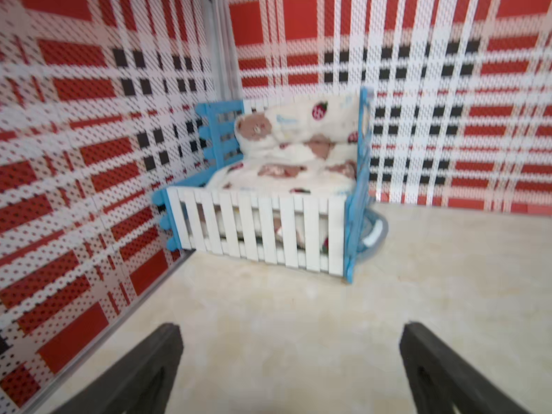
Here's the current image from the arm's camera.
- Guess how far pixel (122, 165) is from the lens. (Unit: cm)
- It's roughly 34.2 cm from the lens.
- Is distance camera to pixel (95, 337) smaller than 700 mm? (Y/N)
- Y
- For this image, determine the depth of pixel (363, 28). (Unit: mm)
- Roughly 427 mm.
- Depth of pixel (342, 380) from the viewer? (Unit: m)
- It's 0.211 m away.
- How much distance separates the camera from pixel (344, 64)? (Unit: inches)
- Somewhere near 18.2 in.
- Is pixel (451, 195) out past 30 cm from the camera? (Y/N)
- Y
